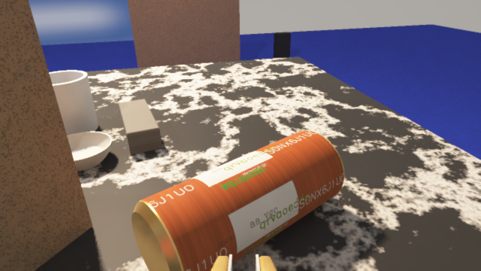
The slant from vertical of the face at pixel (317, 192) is 8 degrees.
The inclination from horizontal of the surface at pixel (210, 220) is 45 degrees.
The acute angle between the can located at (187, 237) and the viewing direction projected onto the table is 51 degrees.
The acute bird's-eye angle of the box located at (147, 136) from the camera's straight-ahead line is 23 degrees.
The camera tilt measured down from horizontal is 27 degrees.
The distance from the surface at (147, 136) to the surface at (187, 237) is 176 mm.
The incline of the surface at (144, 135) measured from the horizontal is 90 degrees.
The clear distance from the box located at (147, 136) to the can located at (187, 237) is 115 mm.
